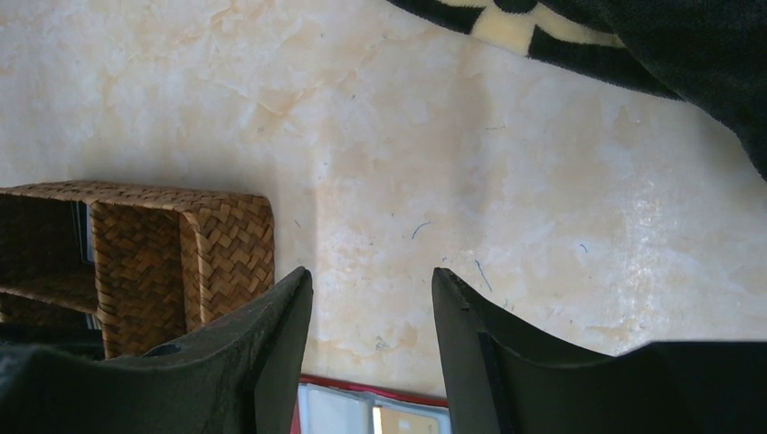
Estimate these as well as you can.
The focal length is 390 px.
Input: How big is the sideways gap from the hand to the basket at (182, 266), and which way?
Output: Left: 19.2 cm.
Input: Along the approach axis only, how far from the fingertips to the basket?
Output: 13.0 cm.
